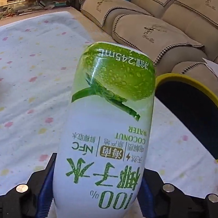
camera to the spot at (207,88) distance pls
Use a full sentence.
From the lens, the spot at (207,88) is about 0.367 meters away.
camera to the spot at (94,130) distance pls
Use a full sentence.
From the lens, the spot at (94,130) is about 0.078 meters away.
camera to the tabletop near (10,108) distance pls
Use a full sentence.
From the lens, the tabletop near (10,108) is about 0.169 meters away.
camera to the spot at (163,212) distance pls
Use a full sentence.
From the lens, the spot at (163,212) is about 0.061 meters away.
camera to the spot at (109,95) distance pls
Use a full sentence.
From the lens, the spot at (109,95) is about 0.083 meters away.
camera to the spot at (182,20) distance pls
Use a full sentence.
From the lens, the spot at (182,20) is about 1.274 meters away.
